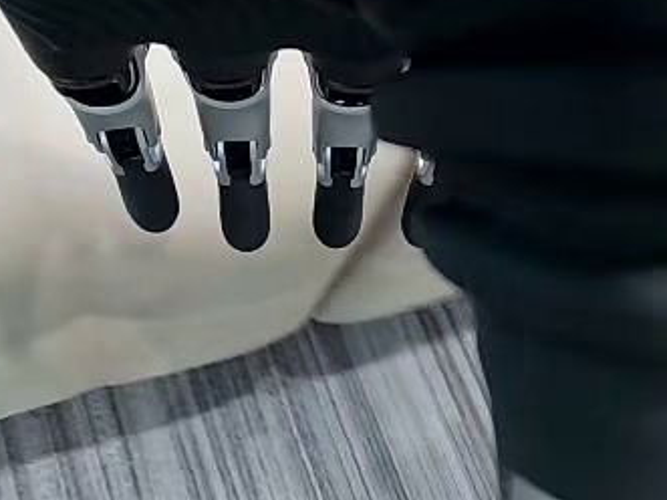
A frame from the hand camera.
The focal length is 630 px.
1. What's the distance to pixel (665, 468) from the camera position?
roughly 60 millimeters
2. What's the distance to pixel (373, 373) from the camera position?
roughly 710 millimeters
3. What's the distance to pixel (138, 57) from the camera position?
roughly 135 millimeters
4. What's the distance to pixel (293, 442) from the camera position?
roughly 649 millimeters
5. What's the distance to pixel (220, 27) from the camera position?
roughly 87 millimeters
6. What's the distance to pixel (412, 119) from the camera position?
roughly 70 millimeters
